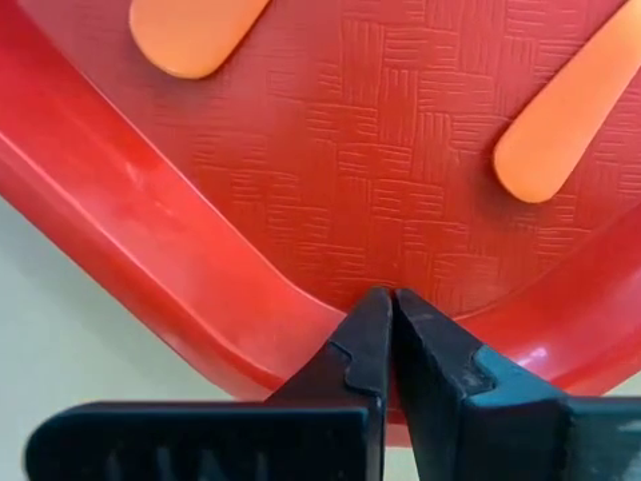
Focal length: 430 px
Relative to the camera, the spot at (50, 219) sits at a depth of 9.0 cm.
From the camera's viewpoint, the farther of the spot at (3, 457) and the spot at (458, 127) is the spot at (3, 457).
The distance between the lens and the spot at (99, 377) is 11.7 cm.
